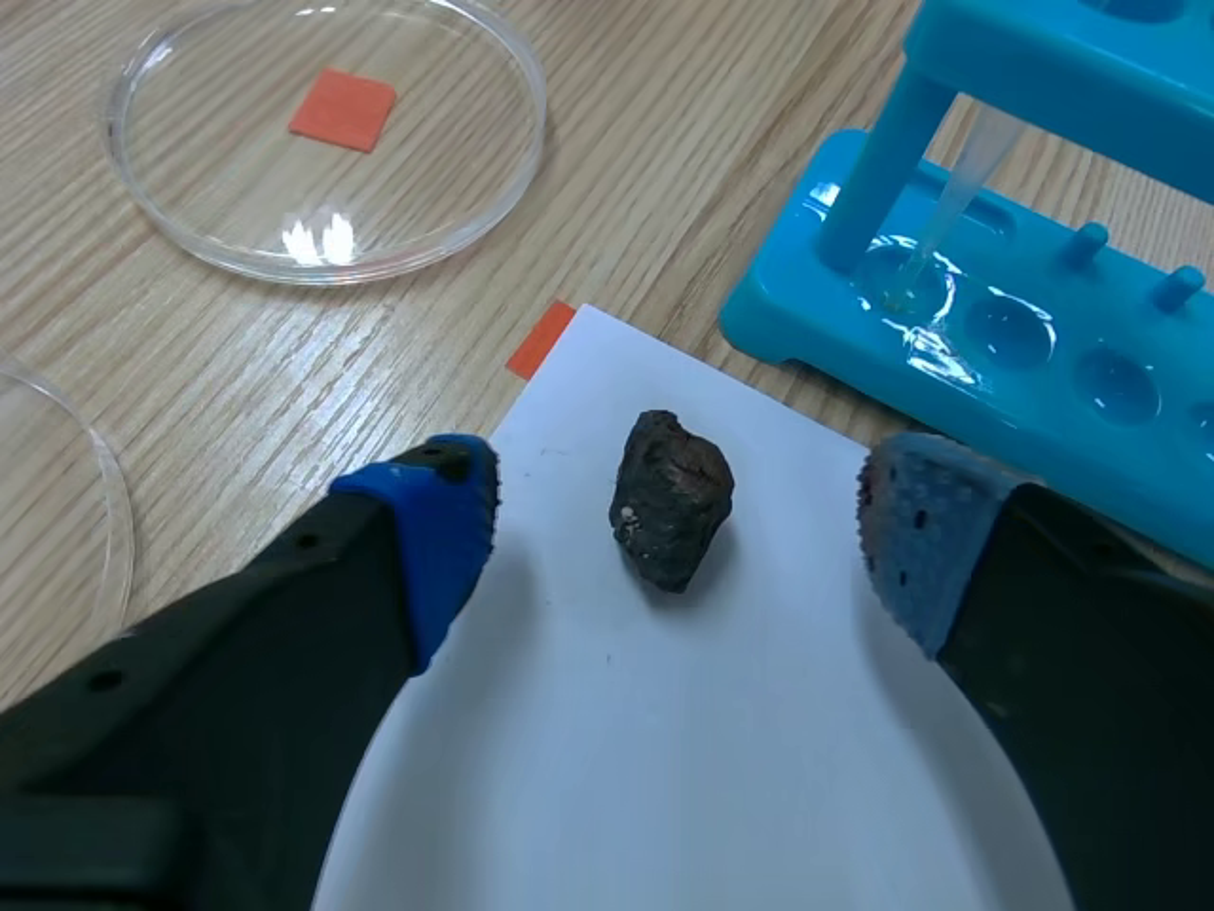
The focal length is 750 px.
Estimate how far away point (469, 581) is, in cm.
11.4
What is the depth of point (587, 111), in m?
0.172
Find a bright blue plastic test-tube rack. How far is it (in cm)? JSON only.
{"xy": [1025, 285], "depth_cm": 14.4}
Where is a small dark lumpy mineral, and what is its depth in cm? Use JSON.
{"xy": [668, 498], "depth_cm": 11.4}
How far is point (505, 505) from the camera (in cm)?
13.0
